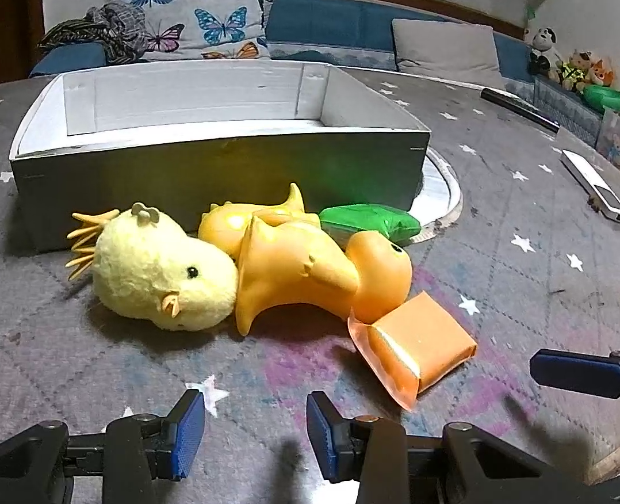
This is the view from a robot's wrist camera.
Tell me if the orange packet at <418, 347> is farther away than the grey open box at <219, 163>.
Nope
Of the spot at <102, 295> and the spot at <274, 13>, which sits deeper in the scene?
Looks like the spot at <274, 13>.
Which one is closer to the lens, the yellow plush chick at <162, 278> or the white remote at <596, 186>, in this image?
The nearer one is the yellow plush chick.
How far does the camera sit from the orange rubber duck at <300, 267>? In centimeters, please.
Roughly 19.8 cm from the viewpoint.
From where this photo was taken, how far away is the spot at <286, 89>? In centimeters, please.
Maybe 42.4 cm.
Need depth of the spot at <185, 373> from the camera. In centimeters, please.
19.3 cm.
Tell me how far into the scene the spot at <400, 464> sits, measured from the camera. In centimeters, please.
I'd estimate 7.9 cm.
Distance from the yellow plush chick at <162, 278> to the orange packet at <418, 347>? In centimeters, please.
My estimate is 12.6 cm.
